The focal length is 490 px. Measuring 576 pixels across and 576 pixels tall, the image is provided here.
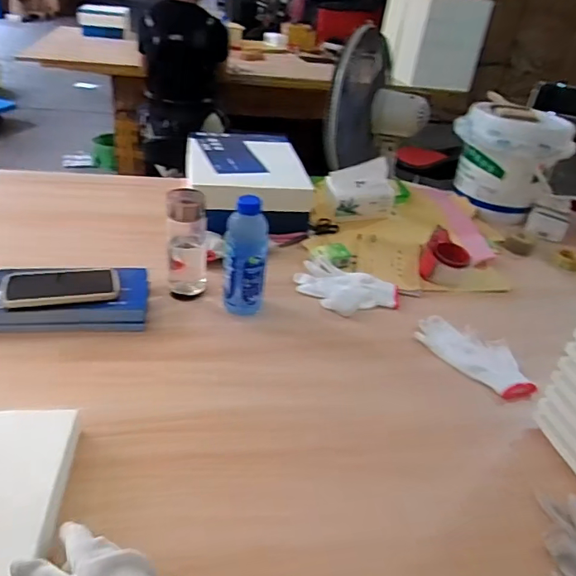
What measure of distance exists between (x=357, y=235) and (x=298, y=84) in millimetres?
1537

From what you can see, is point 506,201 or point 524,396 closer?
point 524,396

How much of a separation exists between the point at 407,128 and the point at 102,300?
1.036 m

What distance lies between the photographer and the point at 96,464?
1.896 feet

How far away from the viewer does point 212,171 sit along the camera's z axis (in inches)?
42.90

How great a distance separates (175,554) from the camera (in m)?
0.508

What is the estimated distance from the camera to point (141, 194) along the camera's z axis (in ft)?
3.580

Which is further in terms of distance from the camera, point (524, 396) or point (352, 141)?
point (352, 141)

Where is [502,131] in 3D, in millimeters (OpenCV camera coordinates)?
(548, -400, 1246)

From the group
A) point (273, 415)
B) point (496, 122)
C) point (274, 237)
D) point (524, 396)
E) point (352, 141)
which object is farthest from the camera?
point (352, 141)

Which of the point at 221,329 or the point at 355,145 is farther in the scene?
the point at 355,145

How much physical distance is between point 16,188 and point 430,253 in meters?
0.931

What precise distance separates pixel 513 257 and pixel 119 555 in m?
1.030

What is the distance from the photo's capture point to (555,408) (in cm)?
66.4

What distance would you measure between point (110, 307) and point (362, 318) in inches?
16.83

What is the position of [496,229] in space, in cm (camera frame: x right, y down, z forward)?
(52.7, -14.7, 123.6)

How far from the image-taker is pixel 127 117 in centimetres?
242.2

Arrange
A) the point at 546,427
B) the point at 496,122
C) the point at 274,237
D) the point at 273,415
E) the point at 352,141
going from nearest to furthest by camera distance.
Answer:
the point at 273,415 → the point at 546,427 → the point at 274,237 → the point at 496,122 → the point at 352,141

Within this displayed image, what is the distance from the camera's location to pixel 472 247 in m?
1.158

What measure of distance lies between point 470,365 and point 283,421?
0.380m

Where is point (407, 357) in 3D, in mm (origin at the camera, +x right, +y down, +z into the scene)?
(197, 114, 809)

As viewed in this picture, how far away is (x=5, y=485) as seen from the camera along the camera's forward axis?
1.601ft

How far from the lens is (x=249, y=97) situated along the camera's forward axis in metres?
2.400
